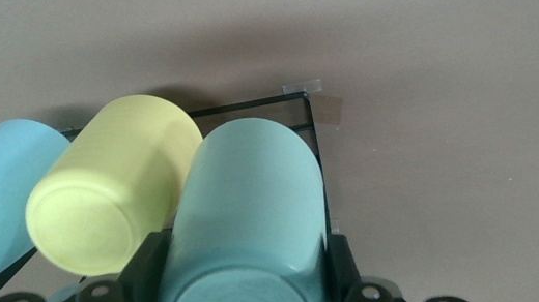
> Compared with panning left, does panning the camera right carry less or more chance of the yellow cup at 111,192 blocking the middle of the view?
less
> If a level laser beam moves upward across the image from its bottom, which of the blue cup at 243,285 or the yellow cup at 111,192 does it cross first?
the blue cup
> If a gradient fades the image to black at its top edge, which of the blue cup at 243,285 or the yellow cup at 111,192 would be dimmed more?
the yellow cup
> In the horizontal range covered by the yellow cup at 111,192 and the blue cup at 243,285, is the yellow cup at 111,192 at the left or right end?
left
